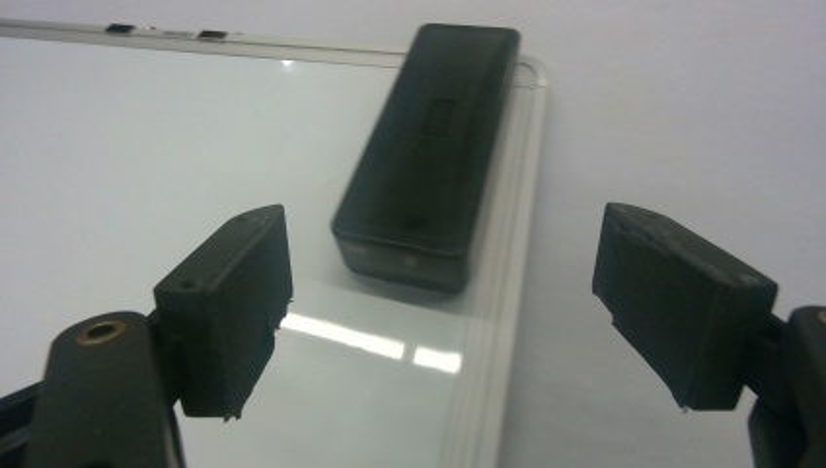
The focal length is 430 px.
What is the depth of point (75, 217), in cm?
20.2
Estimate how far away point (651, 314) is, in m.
0.08
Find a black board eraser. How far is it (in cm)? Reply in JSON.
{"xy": [408, 209], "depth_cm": 15.2}
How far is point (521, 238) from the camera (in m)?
0.17
